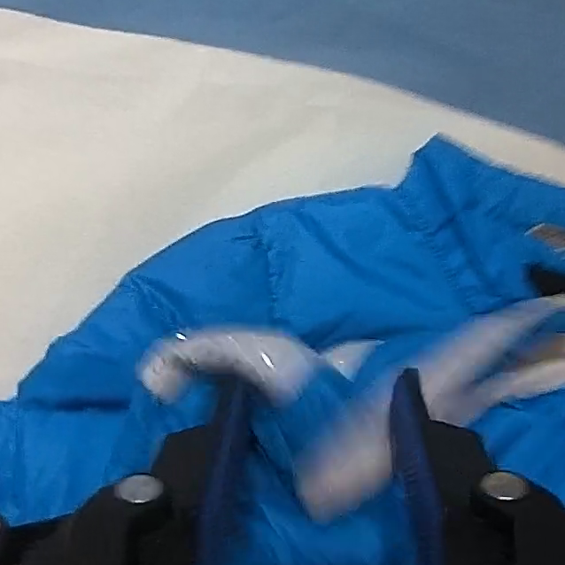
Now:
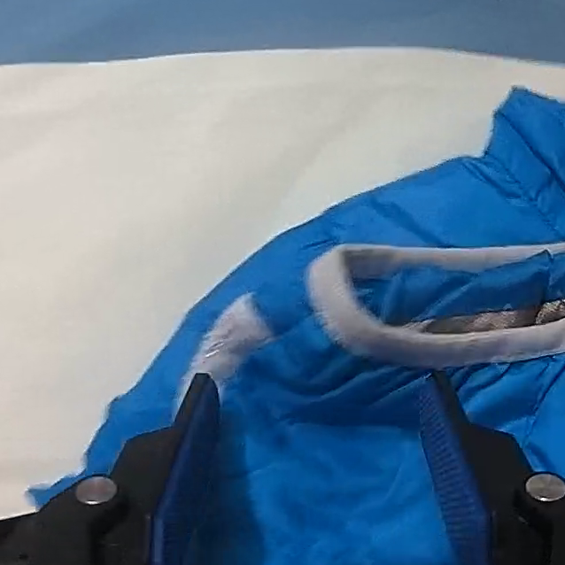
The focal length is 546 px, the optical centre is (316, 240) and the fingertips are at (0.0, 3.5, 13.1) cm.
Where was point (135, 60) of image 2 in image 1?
[111, 31]
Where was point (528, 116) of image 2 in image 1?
[443, 162]
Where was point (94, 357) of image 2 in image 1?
[33, 299]
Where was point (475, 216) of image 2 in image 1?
[376, 240]
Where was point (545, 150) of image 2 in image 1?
[451, 195]
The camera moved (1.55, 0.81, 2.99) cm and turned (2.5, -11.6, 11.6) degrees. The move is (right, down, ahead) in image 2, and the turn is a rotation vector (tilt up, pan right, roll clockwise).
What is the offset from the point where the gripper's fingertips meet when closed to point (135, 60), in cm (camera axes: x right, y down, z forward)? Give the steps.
Same point in image 1: (111, 31)
Lens distortion: too large to triangulate
Depth by eye ≈ 23.0 cm
Right of the camera ≈ -8.2 cm
Down from the camera ≈ -8.2 cm
Offset = (right, down, depth) - fingertips = (-8.2, -8.2, 23.0) - (0.0, 3.5, 13.1) = (-8.2, -11.7, 9.9) cm
Is that point where the fingertips would close? no
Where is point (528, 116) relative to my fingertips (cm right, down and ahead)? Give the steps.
Same point in image 1: (443, 162)
Lens distortion: too large to triangulate
Depth by eye ≈ 20.6 cm
Right of the camera ≈ 8.6 cm
Down from the camera ≈ -5.0 cm
Offset = (right, down, depth) - fingertips = (8.6, -5.0, 20.6) - (0.0, 3.5, 13.1) = (8.6, -8.5, 7.5) cm
Is that point where the fingertips would close? no
